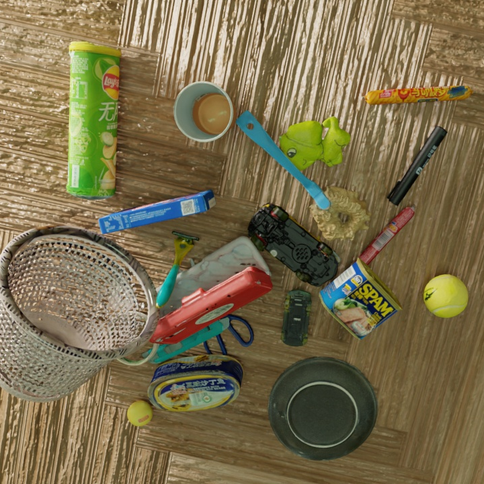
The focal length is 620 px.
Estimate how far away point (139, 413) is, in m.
0.976
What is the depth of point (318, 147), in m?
0.898
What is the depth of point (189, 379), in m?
0.948
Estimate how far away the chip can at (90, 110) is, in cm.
90.0
